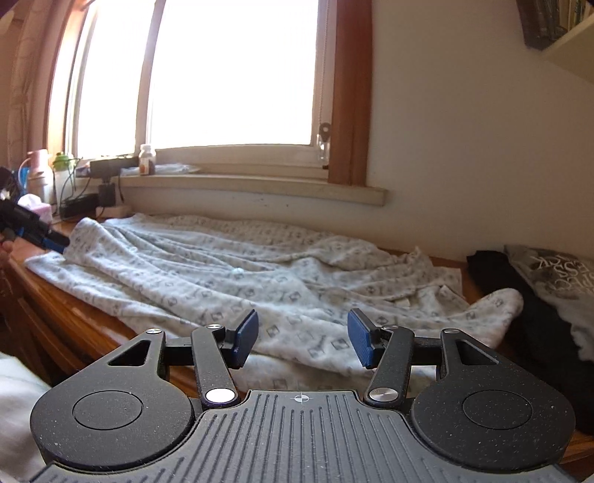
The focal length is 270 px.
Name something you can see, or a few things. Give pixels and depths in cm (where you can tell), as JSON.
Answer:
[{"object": "windowsill", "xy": [253, 186], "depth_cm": 53.9}, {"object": "dark garment", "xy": [535, 327], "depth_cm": 20.7}, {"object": "grey printed shirt", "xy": [557, 271]}, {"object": "bottle", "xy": [147, 160], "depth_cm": 64.7}]

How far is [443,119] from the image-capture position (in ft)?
1.374

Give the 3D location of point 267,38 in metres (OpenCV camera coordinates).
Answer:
(-0.101, -0.557, 0.587)

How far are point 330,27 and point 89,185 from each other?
84.8 centimetres

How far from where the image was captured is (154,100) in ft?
2.421

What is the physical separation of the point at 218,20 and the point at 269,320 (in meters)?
0.865

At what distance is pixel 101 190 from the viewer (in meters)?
0.653

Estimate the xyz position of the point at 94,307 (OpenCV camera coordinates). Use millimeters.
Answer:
(-239, 69, 244)

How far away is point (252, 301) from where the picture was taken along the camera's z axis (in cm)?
25.8

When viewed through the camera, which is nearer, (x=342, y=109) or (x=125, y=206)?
(x=342, y=109)

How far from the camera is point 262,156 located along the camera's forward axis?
2.159 ft

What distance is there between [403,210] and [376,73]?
264 millimetres

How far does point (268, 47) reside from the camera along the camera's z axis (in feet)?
1.948

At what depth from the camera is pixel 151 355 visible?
0.063m

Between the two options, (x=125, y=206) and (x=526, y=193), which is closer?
(x=526, y=193)

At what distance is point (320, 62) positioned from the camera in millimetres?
553

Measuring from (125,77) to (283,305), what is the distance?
1.101 metres

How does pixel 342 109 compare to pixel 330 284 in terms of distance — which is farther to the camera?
pixel 342 109
